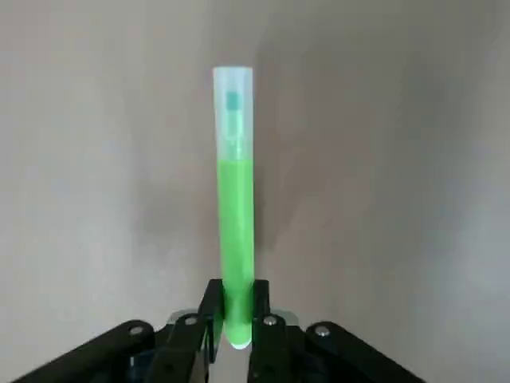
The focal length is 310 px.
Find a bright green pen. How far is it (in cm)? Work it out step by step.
Position in the image: (234, 207)
Opposite edges: (233, 66), (235, 347)
Span in pixels = √((235 - 233)² + (347 - 66)²) = 281 px
True span ≈ 12.3 cm
Depth = focal length × true span / span in pixels = 310 × 12.3 / 281 = 13.6 cm
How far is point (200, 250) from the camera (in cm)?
20.8
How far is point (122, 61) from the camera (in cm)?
18.3
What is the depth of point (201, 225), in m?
0.205
